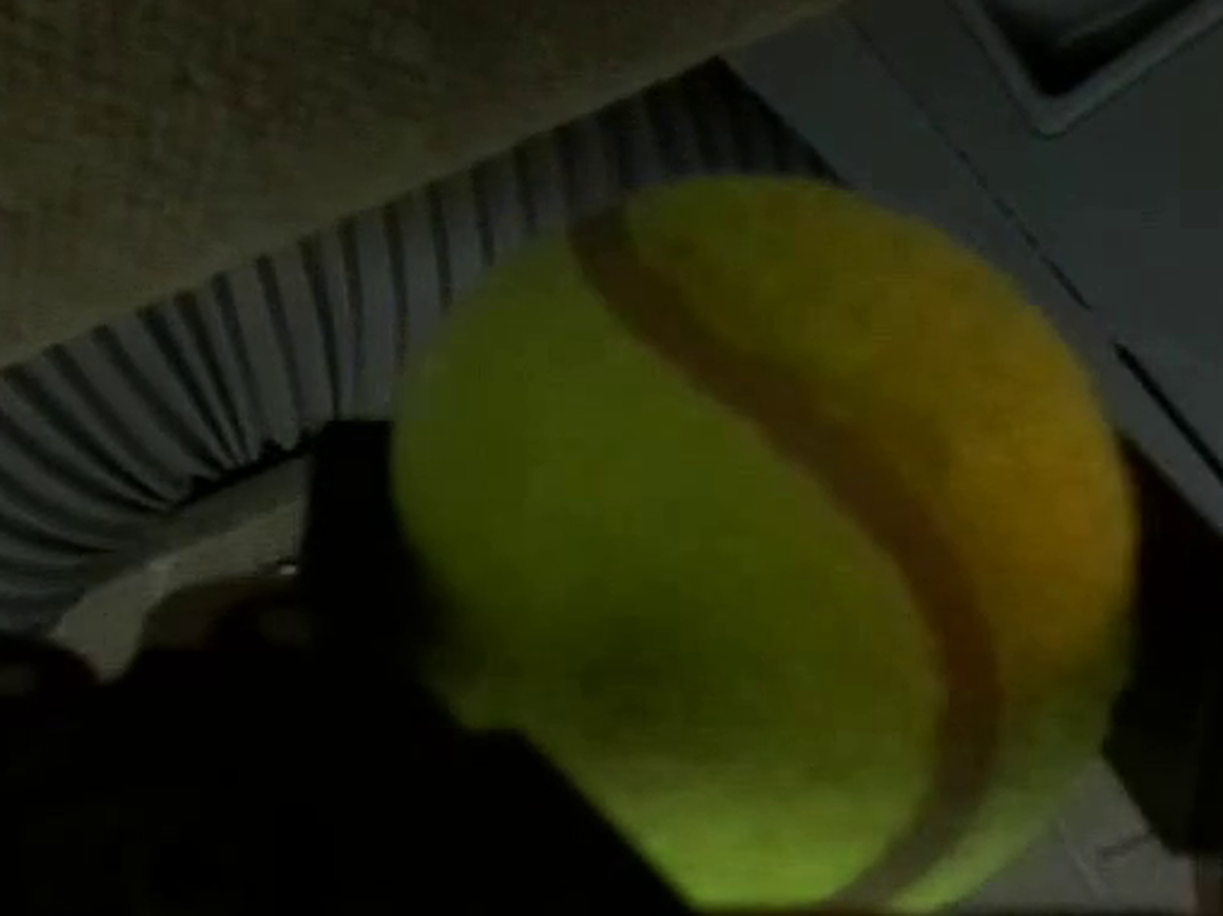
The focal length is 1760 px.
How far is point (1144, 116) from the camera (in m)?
0.423
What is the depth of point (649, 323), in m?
0.137
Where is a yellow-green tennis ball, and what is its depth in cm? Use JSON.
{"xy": [762, 489], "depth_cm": 12.9}
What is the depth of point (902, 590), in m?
0.128
